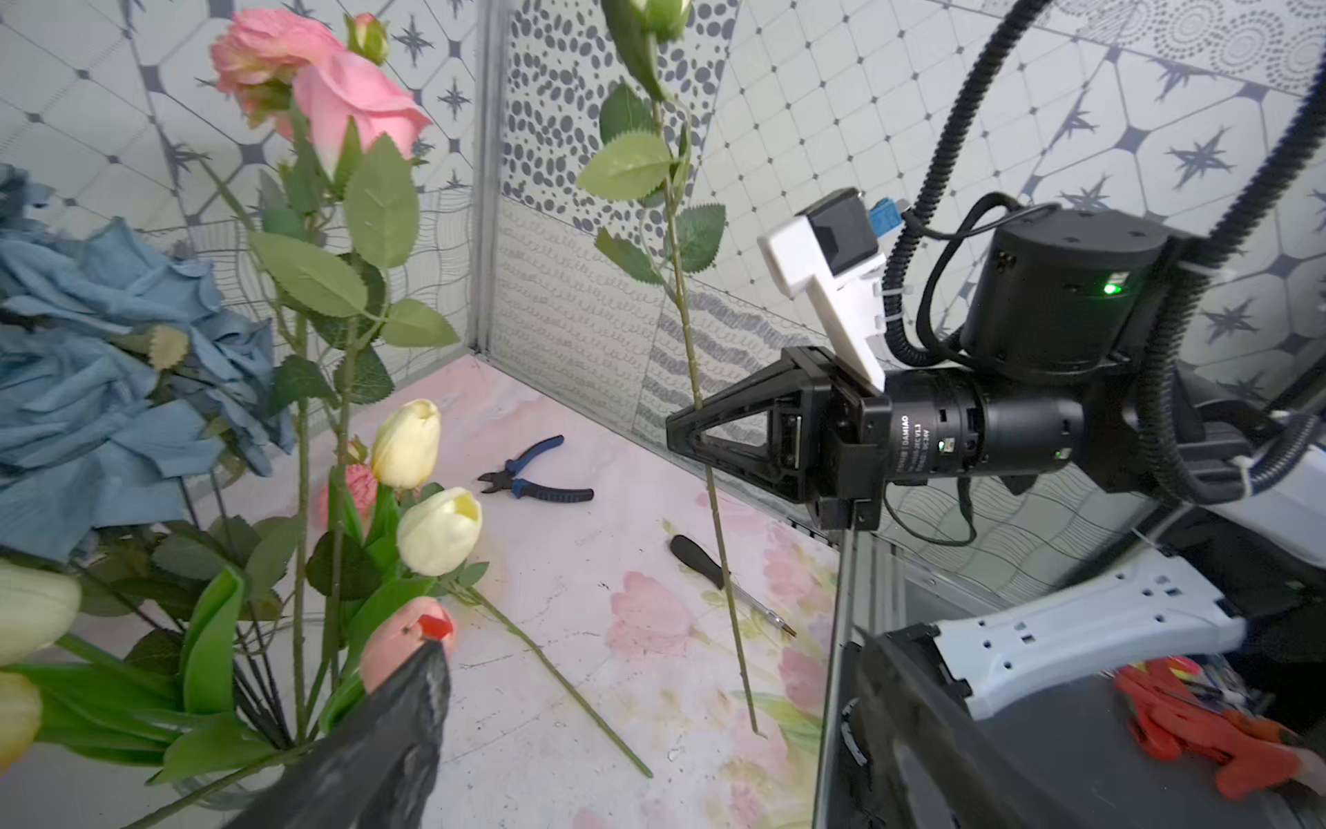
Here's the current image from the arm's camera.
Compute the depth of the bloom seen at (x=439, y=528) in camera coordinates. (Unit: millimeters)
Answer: It's roughly 222 millimeters from the lens.
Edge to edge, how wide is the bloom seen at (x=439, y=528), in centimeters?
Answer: Looks like 4.4 centimeters.
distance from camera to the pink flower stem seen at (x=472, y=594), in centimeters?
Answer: Close to 49.4 centimeters.
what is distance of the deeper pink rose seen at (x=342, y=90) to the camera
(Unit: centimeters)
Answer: 20.8 centimeters.
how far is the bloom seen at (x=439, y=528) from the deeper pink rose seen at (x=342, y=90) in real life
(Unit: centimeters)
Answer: Somewhere around 19.1 centimeters.
